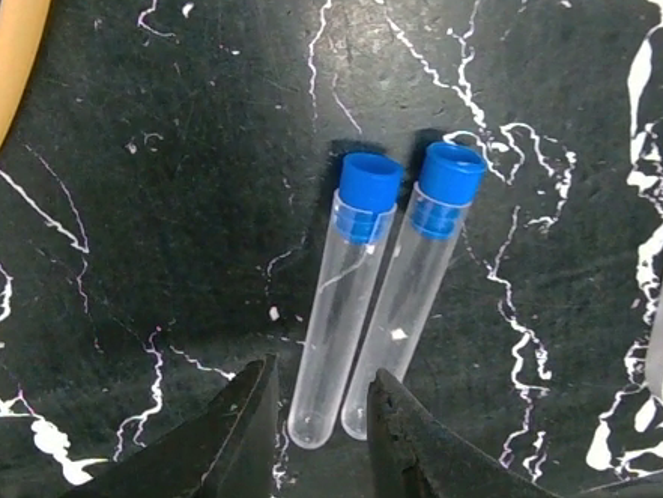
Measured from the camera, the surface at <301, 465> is 0.193 metres away.
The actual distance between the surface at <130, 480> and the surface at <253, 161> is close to 0.077 metres.
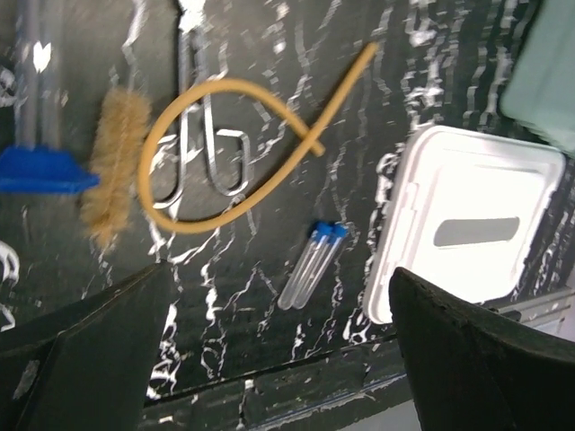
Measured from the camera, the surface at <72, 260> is 0.243 metres away.
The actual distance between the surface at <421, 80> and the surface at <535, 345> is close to 0.318 metres.
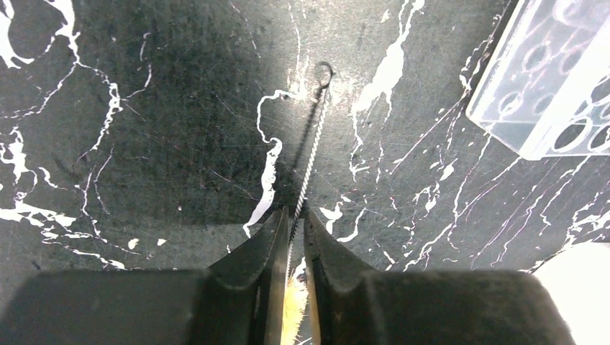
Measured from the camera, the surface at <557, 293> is 0.258 metres away.
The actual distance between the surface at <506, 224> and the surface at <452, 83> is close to 0.126 metres.
